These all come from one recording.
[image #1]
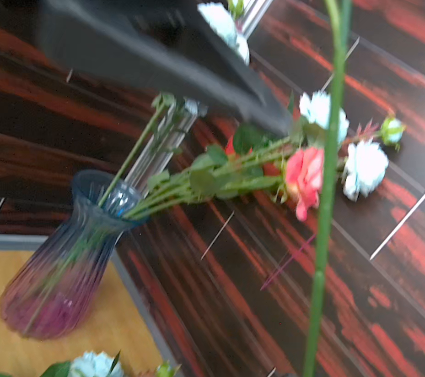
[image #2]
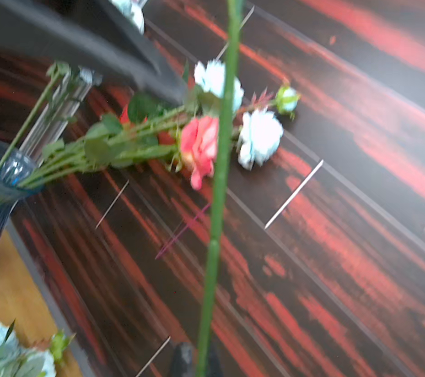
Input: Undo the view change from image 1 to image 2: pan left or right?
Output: Left
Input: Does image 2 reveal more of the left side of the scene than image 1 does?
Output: No
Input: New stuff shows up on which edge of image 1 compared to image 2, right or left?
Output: Left
